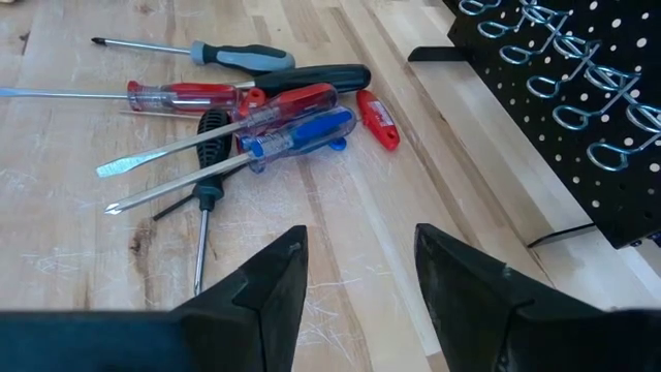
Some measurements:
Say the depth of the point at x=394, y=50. roughly 42.5 cm
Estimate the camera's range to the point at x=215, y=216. roughly 25.0 cm
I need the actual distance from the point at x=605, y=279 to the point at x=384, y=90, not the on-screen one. roughly 27.0 cm
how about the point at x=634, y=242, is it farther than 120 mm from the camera yes
